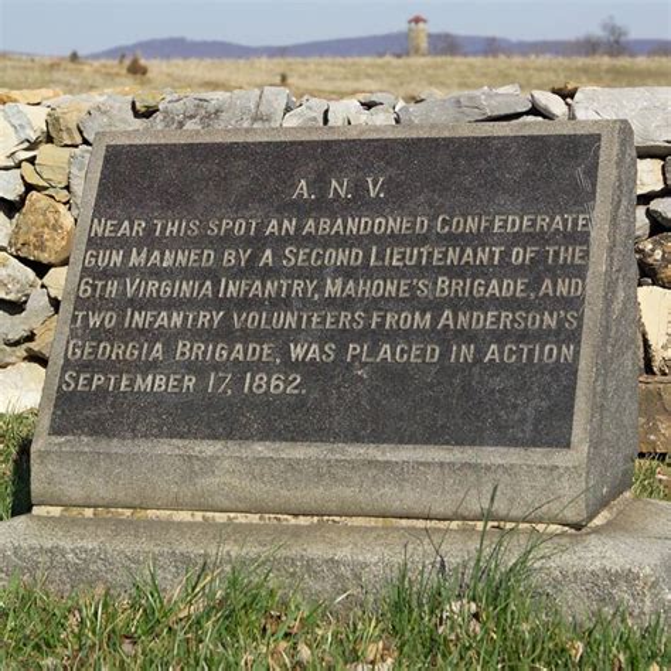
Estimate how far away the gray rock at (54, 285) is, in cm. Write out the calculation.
Edges: (64, 266), (58, 301)
Physical size ~ 20.2 cm
Size in the image = sqrt((64 - 58)**2 + (301 - 266)**2) = 36 px
Focal length ~ 1540 px
Depth = focal length * physical size / size in the image = 1540 * 20.2 / 36 = 864.1 cm
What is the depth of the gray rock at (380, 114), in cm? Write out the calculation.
Edges: (366, 116), (396, 116)
Physical size ~ 16.0 cm
Size in the image = 396 - 366 = 30 px
Depth = focal length * physical size / size in the image = 1540 * 16.0 / 30 = 821.3 cm
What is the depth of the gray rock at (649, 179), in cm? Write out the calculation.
Edges: (650, 158), (650, 195)
Physical size ~ 19.0 cm
Size in the image = 195 - 158 = 37 px
Depth = focal length * physical size / size in the image = 1540 * 19.0 / 37 = 790.8 cm
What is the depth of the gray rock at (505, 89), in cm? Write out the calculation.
Edges: (492, 90), (522, 90)
Physical size ~ 16.1 cm
Size in the image = 522 - 492 = 30 px
Depth = focal length * physical size / size in the image = 1540 * 16.1 / 30 = 826.5 cm
